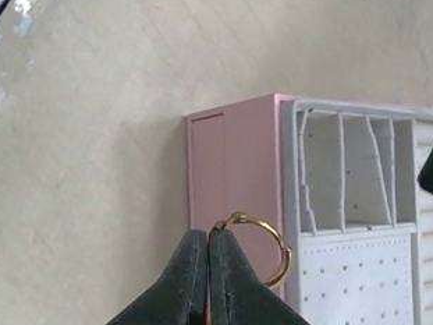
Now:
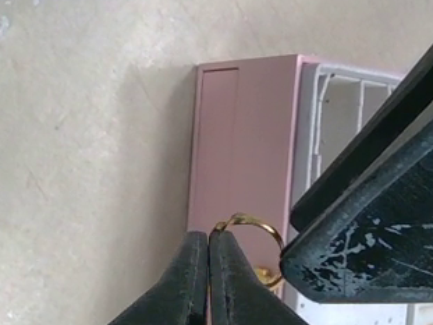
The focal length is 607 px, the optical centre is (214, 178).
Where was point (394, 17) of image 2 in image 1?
[370, 55]
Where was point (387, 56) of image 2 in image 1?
[366, 89]
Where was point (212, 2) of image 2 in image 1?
[194, 56]
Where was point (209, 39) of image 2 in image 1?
[194, 91]
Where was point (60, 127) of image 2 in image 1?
[61, 185]
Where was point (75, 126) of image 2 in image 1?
[75, 182]
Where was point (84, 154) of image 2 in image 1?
[85, 208]
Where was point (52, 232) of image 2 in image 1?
[60, 285]
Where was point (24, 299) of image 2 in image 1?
out of view
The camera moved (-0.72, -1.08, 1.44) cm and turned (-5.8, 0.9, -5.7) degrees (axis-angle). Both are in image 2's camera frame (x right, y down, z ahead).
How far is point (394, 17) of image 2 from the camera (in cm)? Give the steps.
Match in image 1: (370, 55)
Lens distortion: small
With the camera's turn undone = (370, 55) rotated by (5.8, -0.9, 5.7) degrees = (378, 6)
Shift in x = 378 - 394 = -16 px
Pixels from centre = 378 - 214 = 164 px
Depth = (focal length · move right - pixels from centre · move ahead) / shift = (607 · (-0.72) - 164 · 1.44) / (-16) = (-437.04 - 236.16) / (-16) = -673.2 / (-16) = 42.1 cm
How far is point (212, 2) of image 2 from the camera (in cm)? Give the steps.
Match in image 1: (194, 56)
Lens distortion: small
With the camera's turn undone = (194, 56) rotated by (5.8, -0.9, 5.7) degrees = (199, -11)
Shift in x = 199 - 212 = -13 px
Pixels from centre = 199 - 214 = -15 px
Depth = (focal length · move right - pixels from centre · move ahead) / shift = (607 · (-0.72) - (-15) · 1.44) / (-13) = (-437.04 - (-21.6)) / (-13) = -415.44 / (-13) = 32.0 cm
